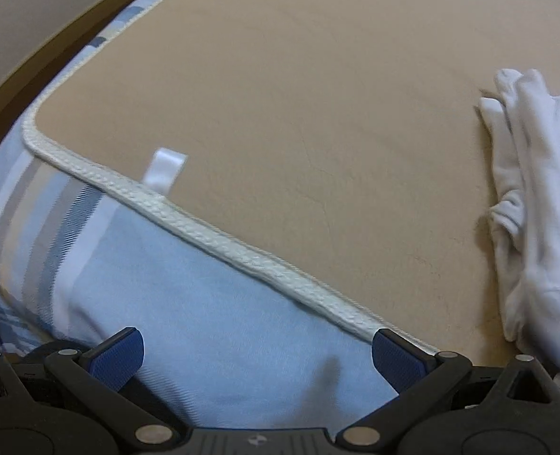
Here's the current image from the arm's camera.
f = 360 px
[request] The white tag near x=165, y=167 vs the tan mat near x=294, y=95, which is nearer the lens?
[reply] The white tag
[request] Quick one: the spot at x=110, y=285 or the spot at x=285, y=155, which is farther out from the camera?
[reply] The spot at x=285, y=155
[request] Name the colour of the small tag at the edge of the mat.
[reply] The tag is white.
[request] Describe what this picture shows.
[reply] A tan mat with a pale border lies on a blue striped sheet, with a bunched white cloth at the right and a black gripper along the bottom edge.
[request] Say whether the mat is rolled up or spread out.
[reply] Spread out flat
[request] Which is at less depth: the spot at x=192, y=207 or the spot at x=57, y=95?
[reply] The spot at x=192, y=207
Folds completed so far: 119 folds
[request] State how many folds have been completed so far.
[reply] 119 folds have been completed so far.
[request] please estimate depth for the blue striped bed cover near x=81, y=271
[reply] 19.3 cm
